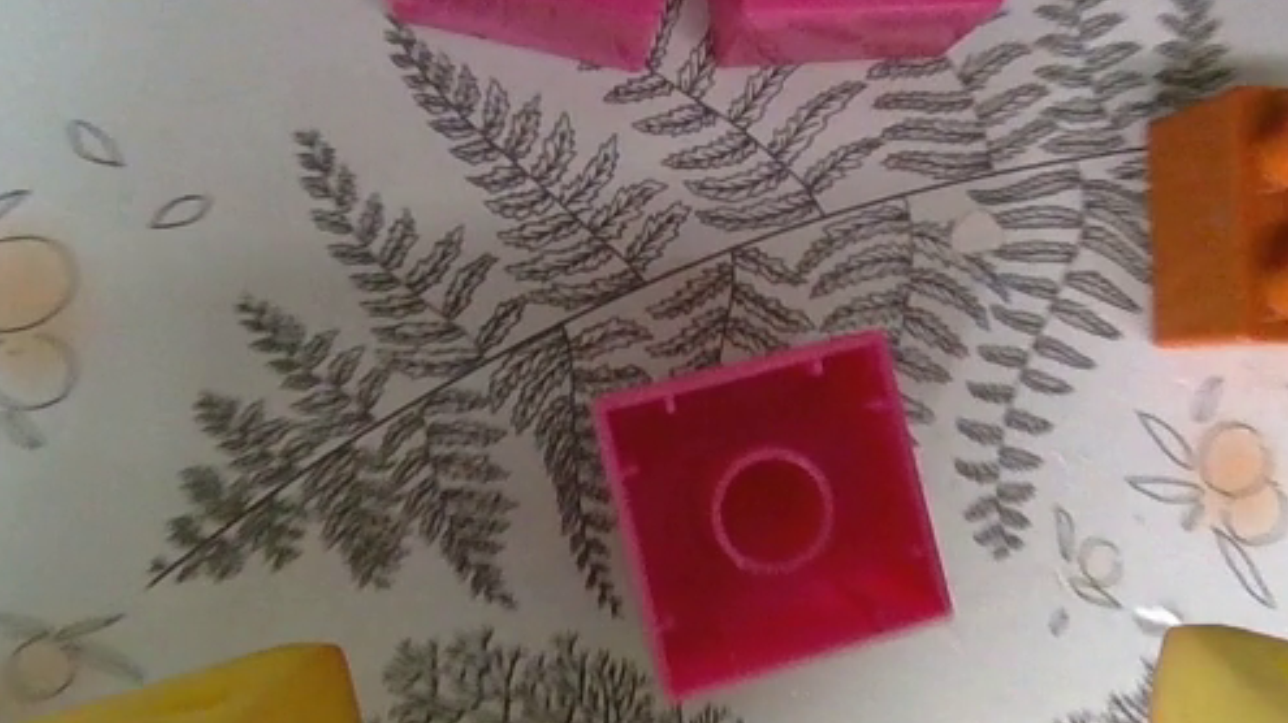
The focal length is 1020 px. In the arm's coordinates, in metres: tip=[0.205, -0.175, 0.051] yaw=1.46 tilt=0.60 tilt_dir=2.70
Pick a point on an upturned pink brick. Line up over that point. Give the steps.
Upturned pink brick: at (776, 511)
Where the gripper would land: (732, 663)
Gap right in the image ≈ 0.005 m
Gap up in the image ≈ 0.015 m
Image right, in the arm's axes = (cos(yaw), sin(yaw)) = (cos(1.46), sin(1.46)) = (0.111, 0.994)
Image up, in the arm's axes = (-sin(yaw), cos(yaw)) = (-0.994, 0.111)
Move = gap right × image right + gap up × image up = 0.005 × (0.111, 0.994) + 0.015 × (-0.994, 0.111) = (-0.014, 0.007) m
Target = tip + move = (0.205, -0.175) + (-0.014, 0.007) = (0.191, -0.168) m
Length of the move = √((-0.014)² + 0.007²) = 0.016 m
Lined up already (within 0.02 m)? 0.016 < 0.02, so yes
